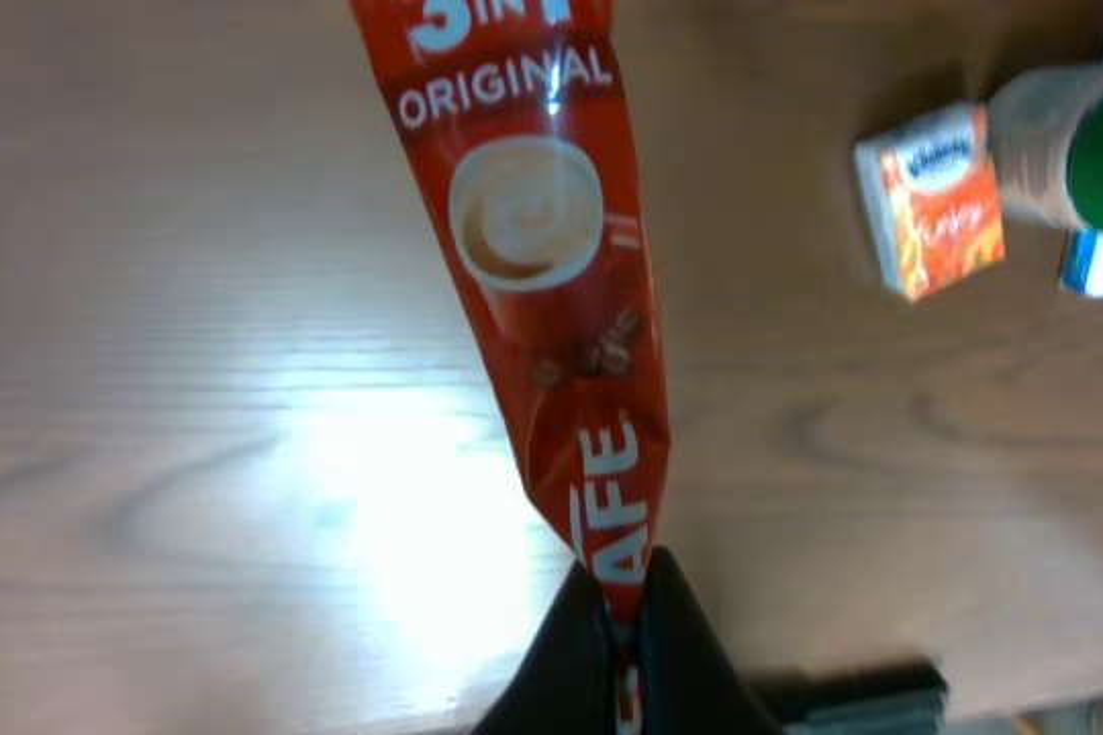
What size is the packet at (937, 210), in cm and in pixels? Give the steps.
Actual span ~ 7.4 cm
Edges: (916, 122), (955, 280)
Span in the image = sqrt((955 - 916)**2 + (280 - 122)**2) = 163 px
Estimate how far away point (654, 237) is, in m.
0.296
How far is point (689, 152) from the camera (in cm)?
28.7
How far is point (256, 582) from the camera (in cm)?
31.5
